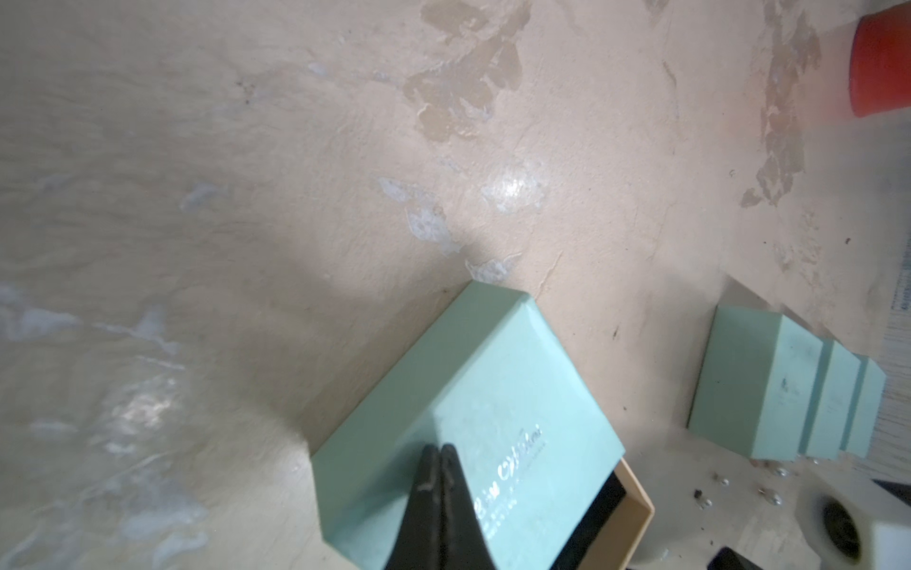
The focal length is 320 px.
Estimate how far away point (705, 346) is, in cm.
23.3
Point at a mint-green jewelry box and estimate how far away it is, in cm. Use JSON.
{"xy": [485, 388], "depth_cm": 9.7}
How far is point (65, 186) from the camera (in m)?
0.078
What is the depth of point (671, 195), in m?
0.197
